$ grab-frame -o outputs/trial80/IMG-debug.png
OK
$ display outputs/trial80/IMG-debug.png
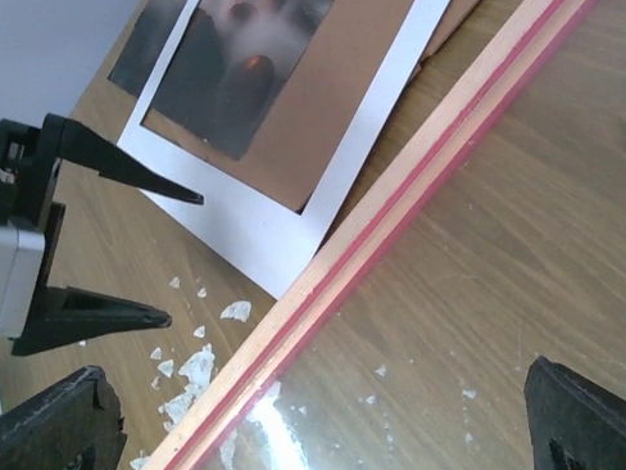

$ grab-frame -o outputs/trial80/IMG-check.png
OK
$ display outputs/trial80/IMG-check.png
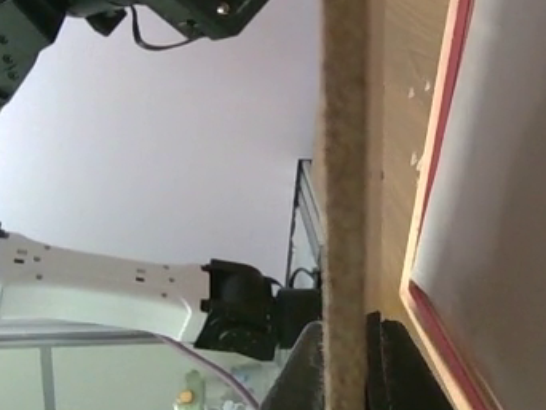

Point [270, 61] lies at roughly 851 mm from the camera.
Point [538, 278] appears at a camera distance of 283 mm.
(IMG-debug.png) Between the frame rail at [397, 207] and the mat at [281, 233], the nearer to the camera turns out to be the frame rail.
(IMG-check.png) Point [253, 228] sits 987 mm from the camera.
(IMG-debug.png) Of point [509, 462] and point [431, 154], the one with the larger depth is point [431, 154].
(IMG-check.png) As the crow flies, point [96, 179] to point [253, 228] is 240 mm.
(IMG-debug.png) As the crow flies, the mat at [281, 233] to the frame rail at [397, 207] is 84 mm.
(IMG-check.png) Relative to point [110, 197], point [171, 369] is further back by 175 mm.
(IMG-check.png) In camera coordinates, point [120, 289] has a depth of 602 mm.
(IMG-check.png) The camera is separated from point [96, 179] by 913 mm.
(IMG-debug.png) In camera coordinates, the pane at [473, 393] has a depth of 219 mm.
